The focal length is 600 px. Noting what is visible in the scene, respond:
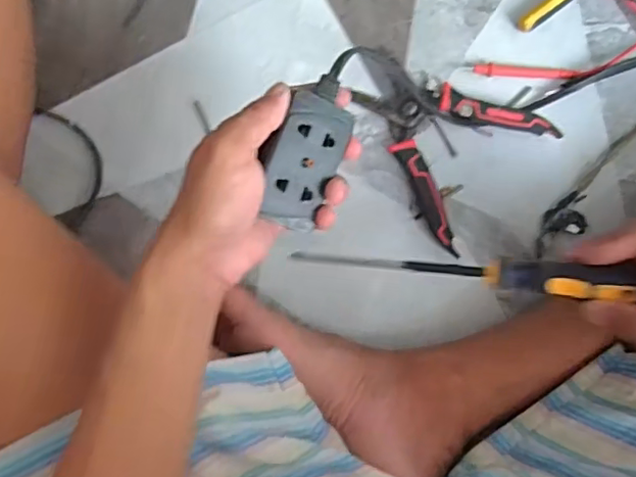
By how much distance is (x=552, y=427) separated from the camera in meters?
0.412

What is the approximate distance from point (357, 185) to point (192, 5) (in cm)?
19.2

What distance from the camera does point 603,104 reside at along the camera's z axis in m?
0.482

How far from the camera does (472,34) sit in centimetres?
48.0

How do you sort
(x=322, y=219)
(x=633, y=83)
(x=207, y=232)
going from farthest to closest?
(x=633, y=83), (x=322, y=219), (x=207, y=232)

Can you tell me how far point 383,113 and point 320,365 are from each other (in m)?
0.201

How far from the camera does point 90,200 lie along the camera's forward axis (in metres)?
0.493

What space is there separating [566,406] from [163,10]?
42.4 centimetres

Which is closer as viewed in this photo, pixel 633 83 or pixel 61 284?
pixel 61 284

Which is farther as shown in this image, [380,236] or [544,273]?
[380,236]

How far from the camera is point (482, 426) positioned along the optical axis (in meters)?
0.444

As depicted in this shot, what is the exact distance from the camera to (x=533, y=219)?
48.8cm

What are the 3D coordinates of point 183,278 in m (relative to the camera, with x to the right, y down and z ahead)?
(-0.067, 0.019, 0.327)

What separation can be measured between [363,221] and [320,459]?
0.605 feet

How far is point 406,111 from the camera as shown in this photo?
47.7cm

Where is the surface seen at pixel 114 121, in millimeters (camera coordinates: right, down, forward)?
(-154, -92, 492)

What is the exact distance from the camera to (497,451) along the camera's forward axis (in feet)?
1.401

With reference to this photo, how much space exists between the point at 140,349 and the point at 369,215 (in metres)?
0.224

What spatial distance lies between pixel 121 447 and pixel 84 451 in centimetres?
1.7

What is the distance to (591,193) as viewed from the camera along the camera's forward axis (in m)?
0.484

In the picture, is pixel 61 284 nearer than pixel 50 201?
Yes

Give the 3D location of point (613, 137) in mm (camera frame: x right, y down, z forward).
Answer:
(252, -86, 481)

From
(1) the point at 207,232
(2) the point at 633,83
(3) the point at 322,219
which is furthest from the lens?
(2) the point at 633,83
